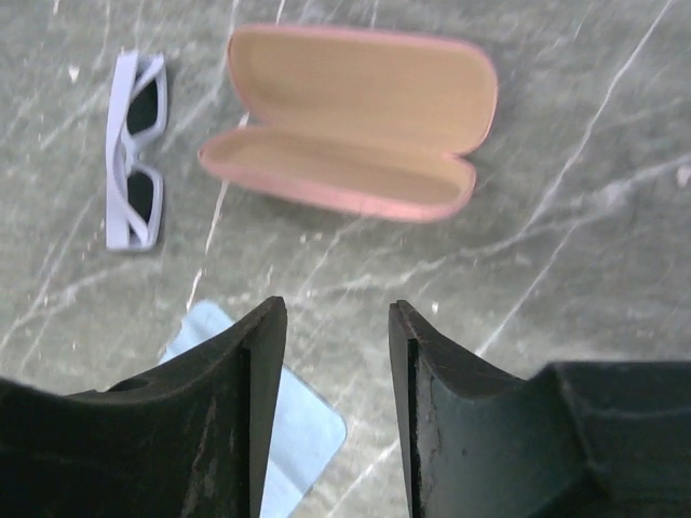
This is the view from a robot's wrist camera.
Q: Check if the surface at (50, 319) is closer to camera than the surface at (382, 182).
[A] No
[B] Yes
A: A
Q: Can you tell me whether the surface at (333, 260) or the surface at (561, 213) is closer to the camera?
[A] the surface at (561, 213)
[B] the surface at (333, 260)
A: A
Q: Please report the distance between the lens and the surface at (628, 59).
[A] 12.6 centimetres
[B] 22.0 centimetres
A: B
